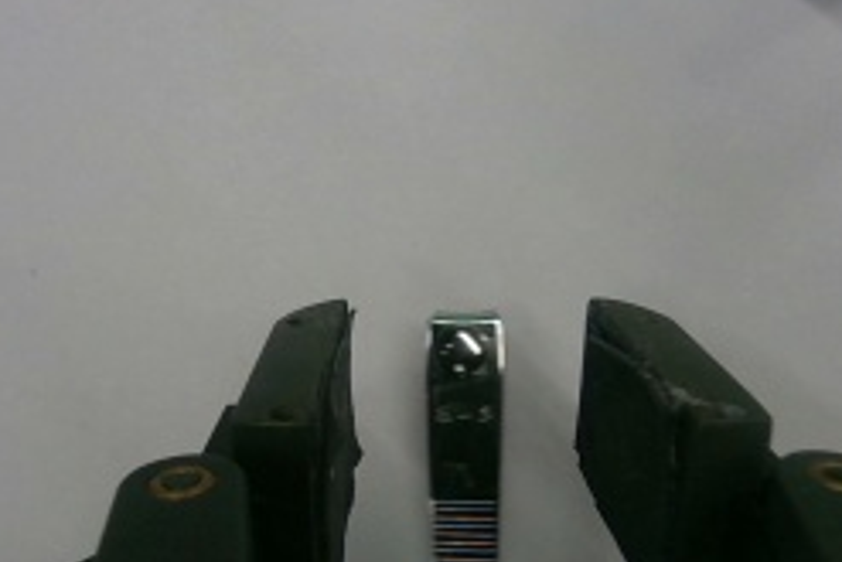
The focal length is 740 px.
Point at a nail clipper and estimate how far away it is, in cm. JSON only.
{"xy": [465, 495], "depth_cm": 11.5}
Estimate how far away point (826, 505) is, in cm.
6.8
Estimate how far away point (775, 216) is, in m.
0.127
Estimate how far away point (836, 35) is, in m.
0.133
